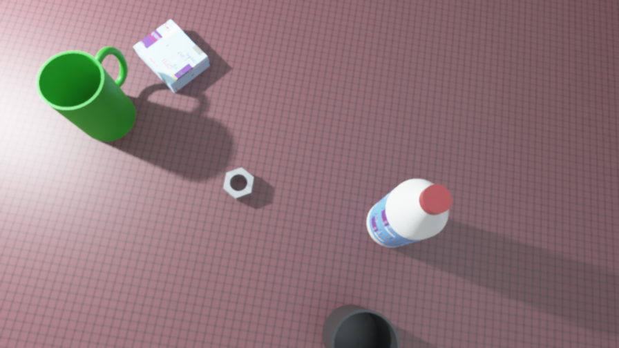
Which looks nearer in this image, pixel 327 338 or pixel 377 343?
pixel 327 338

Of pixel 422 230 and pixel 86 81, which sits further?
pixel 86 81

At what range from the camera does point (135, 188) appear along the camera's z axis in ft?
1.91

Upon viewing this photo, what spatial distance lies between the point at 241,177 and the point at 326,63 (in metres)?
0.23

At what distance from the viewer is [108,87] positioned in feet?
1.69

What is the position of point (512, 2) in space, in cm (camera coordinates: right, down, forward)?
(34.7, -29.3, 70.6)

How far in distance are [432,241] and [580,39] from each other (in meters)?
0.44

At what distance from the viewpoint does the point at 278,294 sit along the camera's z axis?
1.836 ft

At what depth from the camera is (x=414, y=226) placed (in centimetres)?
44.9

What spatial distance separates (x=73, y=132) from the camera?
597 mm

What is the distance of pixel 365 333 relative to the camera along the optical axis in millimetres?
551

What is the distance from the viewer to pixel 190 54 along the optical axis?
61.1cm

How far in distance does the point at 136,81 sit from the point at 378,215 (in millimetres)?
410

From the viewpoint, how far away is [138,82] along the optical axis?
2.045ft

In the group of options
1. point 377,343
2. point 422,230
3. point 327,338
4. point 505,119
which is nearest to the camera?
point 422,230

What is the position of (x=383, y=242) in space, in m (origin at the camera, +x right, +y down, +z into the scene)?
(0.100, 0.094, 0.564)

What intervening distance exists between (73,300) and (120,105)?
26.4cm
